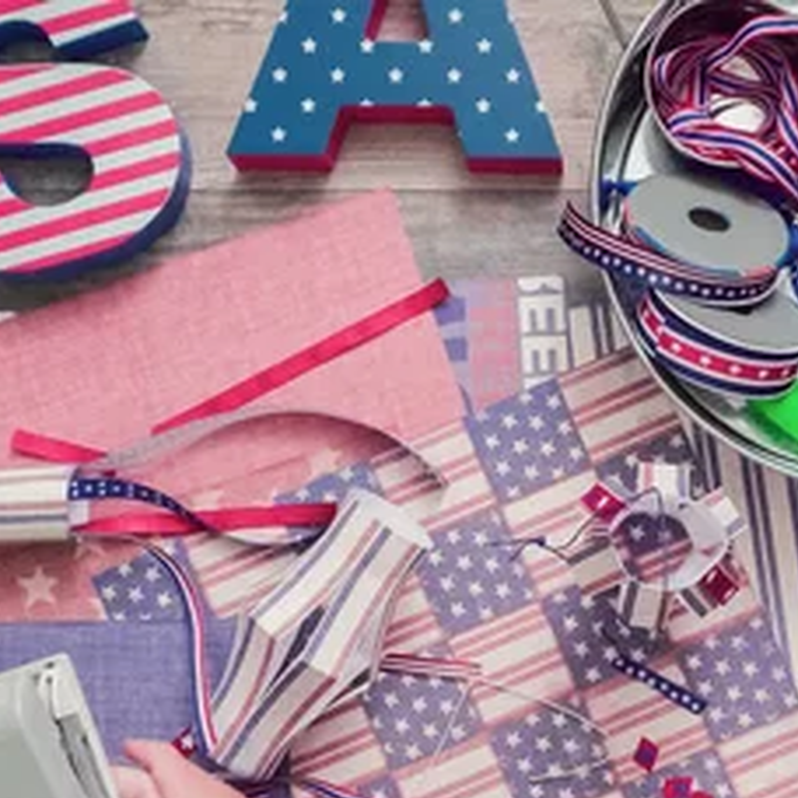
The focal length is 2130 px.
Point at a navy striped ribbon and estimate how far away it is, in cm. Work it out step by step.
Position in the image: (663, 267)
Edge pixels: (561, 232), (761, 299)
Span in the image = sqrt((761 - 561)**2 + (299 - 232)**2) = 211 px
Actual span ~ 10.3 cm
Distance from the camera = focal length * actual span / span in the image = 2130 * 10.3 / 211 = 104.0 cm
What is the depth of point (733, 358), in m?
1.044
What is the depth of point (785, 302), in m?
1.068
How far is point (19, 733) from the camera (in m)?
0.952
